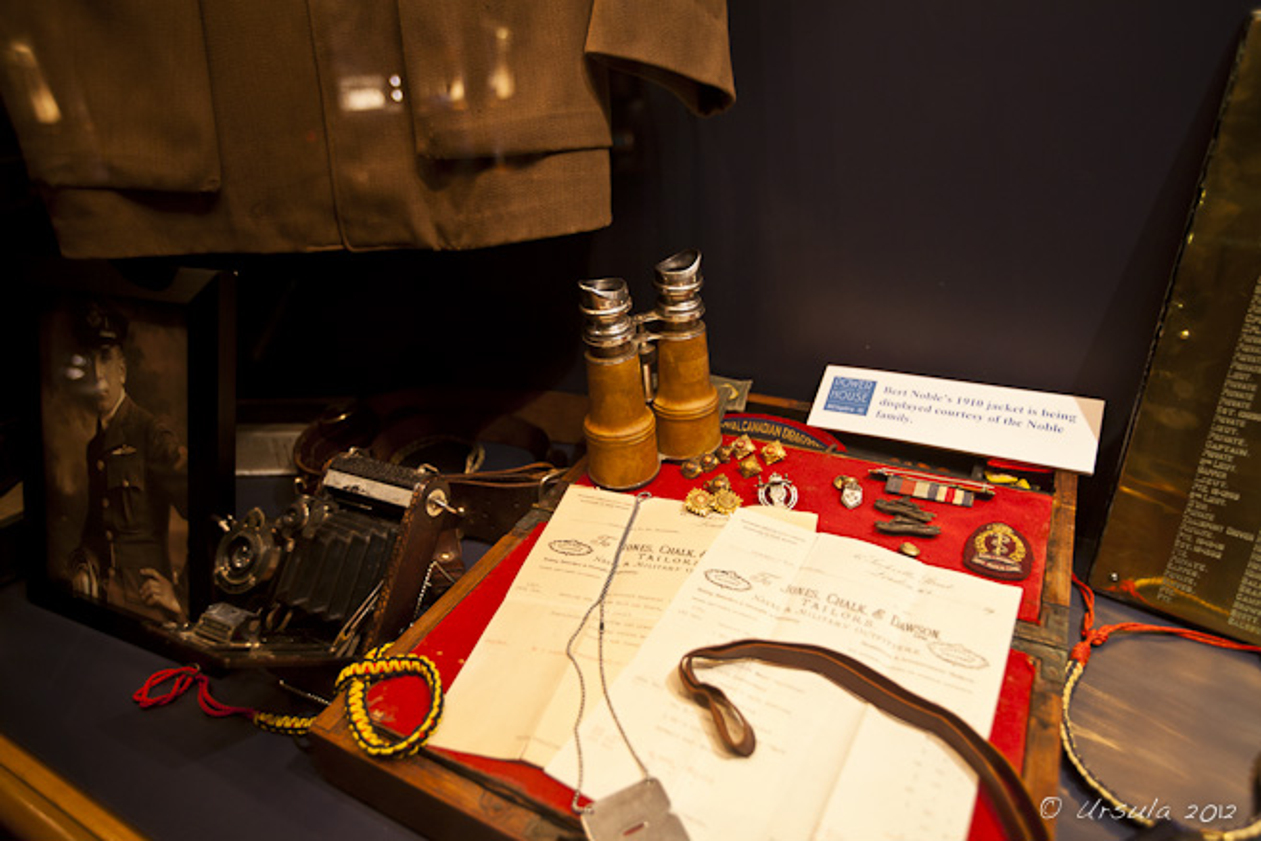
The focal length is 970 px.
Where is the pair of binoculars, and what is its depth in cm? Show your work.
Position in the image: (646, 376)
Edges: (637, 487), (658, 263)
Apparent size = sqrt((658 - 637)^2 + (487 - 263)^2) = 225 px
Actual size: about 15.5 cm
Depth = focal length * actual size / apparent size = 970 * 15.5 / 225 = 66.8 cm
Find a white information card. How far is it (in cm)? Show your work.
Position in the image: (962, 416)
Edges: (817, 397), (1097, 435)
Apparent size = sqrt((1097 - 817)^2 + (435 - 397)^2) = 283 px
Actual size: about 20.4 cm
Depth = focal length * actual size / apparent size = 970 * 20.4 / 283 = 69.9 cm
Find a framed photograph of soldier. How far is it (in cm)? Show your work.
Position in the image: (129, 441)
Edges: (121, 633), (133, 276)
Apparent size = sqrt((133 - 121)^2 + (633 - 276)^2) = 357 px
Actual size: about 25.1 cm
Depth = focal length * actual size / apparent size = 970 * 25.1 / 357 = 68.2 cm
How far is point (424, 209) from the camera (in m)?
0.59
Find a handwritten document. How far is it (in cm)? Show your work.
Position in the image: (550, 612)
Edges: (462, 750), (669, 500)
Apparent size = sqrt((669 - 462)^2 + (750 - 500)^2) = 325 px
Actual size: about 19.3 cm
Depth = focal length * actual size / apparent size = 970 * 19.3 / 325 = 57.6 cm
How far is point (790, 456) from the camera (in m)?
0.71
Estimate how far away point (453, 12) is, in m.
0.54
